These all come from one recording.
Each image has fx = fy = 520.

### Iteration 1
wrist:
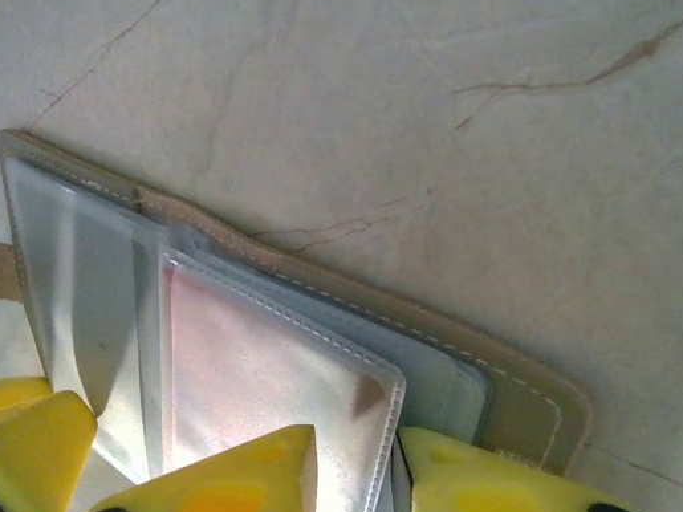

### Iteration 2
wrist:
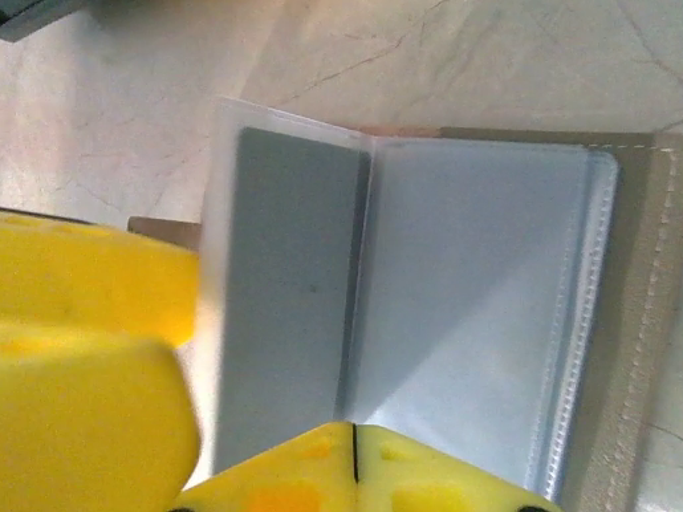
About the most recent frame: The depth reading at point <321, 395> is 14.7 cm.
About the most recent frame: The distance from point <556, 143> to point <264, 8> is 12.0 cm.
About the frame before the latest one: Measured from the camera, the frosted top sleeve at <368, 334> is 9.1 cm away.
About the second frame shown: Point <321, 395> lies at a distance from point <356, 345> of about 1.8 cm.
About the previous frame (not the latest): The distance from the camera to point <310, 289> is 9.8 cm.
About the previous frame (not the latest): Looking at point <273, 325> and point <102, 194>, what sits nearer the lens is point <273, 325>.
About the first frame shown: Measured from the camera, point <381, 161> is 8.5 cm away.
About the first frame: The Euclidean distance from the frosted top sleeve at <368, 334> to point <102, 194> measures 7.6 cm.
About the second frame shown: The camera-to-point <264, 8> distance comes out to 18.7 cm.
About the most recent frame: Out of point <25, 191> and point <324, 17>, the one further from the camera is point <25, 191>.
